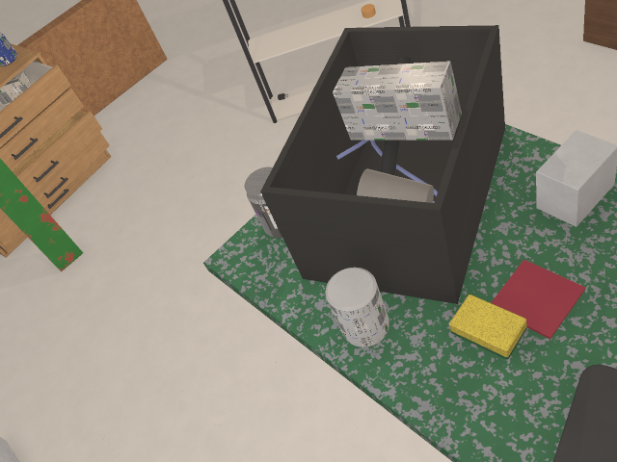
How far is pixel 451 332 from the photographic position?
95.4 centimetres

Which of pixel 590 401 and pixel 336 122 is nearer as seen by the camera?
pixel 590 401

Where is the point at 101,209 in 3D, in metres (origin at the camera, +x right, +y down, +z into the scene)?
(-0.829, -0.087, 2.627)

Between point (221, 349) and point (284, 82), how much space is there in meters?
1.29

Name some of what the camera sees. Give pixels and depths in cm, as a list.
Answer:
- sponge (488, 326): 91.8 cm
- can (358, 306): 90.0 cm

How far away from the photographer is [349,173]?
1200 mm

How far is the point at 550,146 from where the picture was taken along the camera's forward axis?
112.9 centimetres

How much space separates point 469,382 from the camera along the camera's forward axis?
0.90m

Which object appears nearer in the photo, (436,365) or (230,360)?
(436,365)

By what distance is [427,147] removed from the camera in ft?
3.95

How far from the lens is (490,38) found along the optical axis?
3.308 feet

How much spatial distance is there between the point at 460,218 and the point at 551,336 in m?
0.21

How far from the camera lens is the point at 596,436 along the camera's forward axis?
2.641 ft

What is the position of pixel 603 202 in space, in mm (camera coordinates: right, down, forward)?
(463, -45, 1028)

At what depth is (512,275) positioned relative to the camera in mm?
984

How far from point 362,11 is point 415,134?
158.3cm

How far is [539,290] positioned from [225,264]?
527 millimetres

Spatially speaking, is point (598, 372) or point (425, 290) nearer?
point (598, 372)
